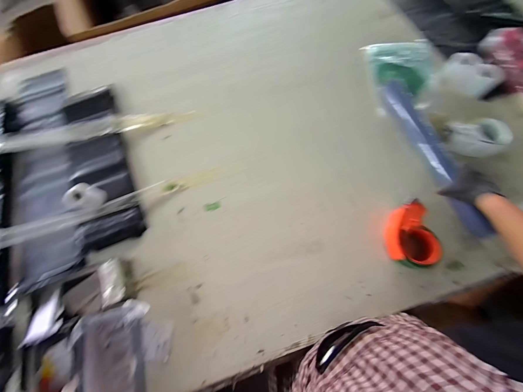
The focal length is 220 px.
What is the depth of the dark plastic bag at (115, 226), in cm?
59.8
